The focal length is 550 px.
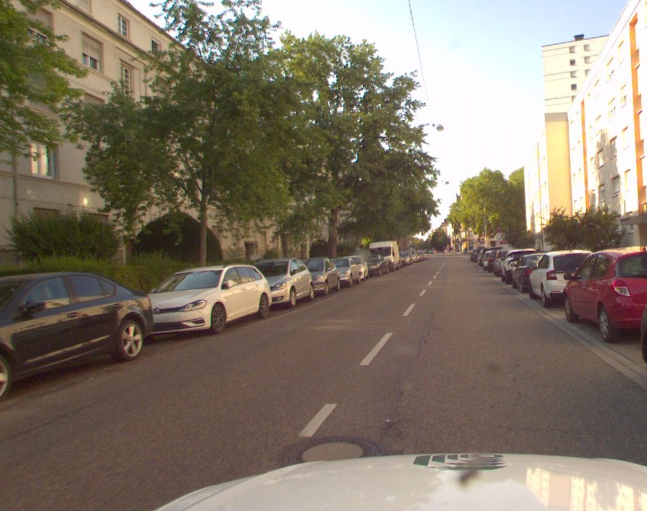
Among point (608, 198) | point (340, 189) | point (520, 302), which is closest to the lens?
point (520, 302)

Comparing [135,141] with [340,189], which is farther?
[340,189]

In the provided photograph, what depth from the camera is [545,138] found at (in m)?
56.3

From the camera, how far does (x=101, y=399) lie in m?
7.14

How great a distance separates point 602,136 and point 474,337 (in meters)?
36.3

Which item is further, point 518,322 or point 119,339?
point 518,322

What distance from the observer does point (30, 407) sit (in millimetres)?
7295

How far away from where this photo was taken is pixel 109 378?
8.72 m

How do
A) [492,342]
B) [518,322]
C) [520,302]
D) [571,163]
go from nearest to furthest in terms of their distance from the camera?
[492,342] < [518,322] < [520,302] < [571,163]

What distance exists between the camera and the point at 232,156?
2194cm

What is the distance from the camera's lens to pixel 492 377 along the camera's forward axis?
653cm

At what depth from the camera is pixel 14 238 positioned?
22027mm

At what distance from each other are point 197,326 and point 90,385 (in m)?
3.59

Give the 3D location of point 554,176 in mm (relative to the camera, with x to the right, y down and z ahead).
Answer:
(25157, -8496, 55746)

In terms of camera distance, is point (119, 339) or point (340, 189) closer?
point (119, 339)

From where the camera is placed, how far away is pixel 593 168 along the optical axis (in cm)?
4351

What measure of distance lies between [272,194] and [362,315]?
10.6m

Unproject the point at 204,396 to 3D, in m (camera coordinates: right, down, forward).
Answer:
(-1.26, 1.59, 6.74)

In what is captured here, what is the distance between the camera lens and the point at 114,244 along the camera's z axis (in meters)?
22.6

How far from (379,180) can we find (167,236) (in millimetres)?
23137

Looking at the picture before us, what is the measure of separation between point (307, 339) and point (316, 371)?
2921 mm

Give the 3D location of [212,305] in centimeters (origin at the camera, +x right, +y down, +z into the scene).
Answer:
(-212, 101, 1211)

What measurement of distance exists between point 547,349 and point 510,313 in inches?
202
